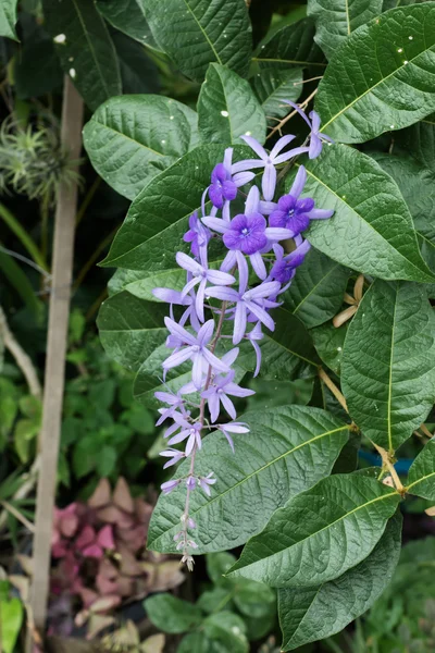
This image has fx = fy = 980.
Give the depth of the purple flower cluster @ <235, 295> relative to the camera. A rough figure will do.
That's 19 inches.
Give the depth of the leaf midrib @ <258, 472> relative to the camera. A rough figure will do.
That's 21 inches.
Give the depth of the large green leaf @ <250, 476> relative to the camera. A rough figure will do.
That's 21 inches.
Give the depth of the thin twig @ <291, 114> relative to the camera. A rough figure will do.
That's 22 inches.
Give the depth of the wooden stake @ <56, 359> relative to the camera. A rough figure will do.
That's 39 inches.
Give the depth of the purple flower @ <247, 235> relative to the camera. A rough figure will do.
That's 19 inches.
